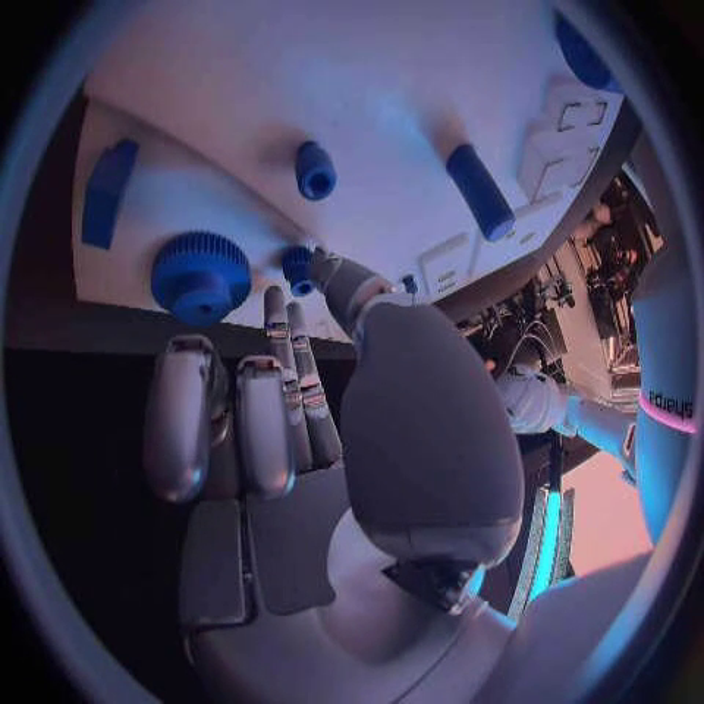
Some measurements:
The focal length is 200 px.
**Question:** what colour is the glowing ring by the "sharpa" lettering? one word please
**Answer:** pink

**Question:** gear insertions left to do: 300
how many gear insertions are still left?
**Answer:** there are 300 gear insertions left to do.

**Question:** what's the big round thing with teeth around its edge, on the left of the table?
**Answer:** a gear

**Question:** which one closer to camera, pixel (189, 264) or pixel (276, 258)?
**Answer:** pixel (189, 264)

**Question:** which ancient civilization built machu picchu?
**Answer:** the inca

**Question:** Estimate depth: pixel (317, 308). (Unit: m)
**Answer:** 0.197 meters

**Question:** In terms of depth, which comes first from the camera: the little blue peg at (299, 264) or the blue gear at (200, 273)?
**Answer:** the blue gear

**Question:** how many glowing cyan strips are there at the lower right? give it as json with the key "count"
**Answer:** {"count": 1}

